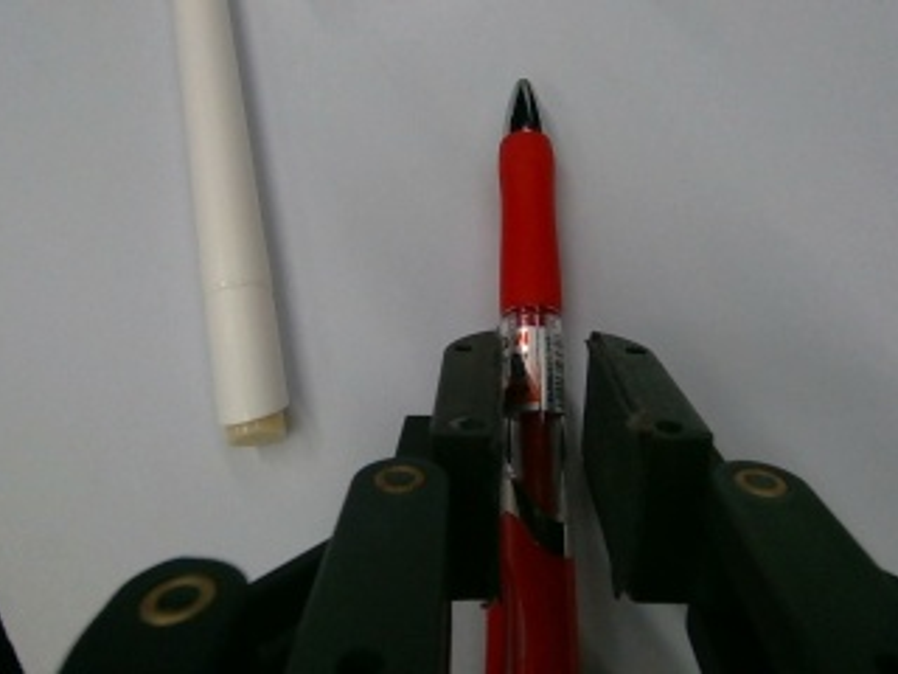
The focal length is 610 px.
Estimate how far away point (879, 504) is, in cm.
11.1
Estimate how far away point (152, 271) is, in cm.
13.2
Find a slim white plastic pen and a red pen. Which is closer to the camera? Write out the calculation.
Slim white plastic pen: pixel (231, 251), depth ≈ 12.4 cm
Red pen: pixel (534, 610), depth ≈ 8.6 cm
Depths: 8.6 < 12.4
Closer to the camera: red pen
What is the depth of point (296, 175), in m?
0.14
